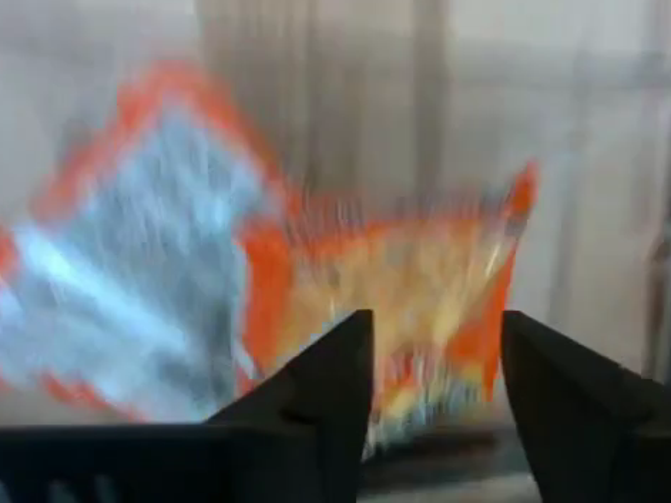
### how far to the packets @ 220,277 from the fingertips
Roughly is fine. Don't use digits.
Five inches.

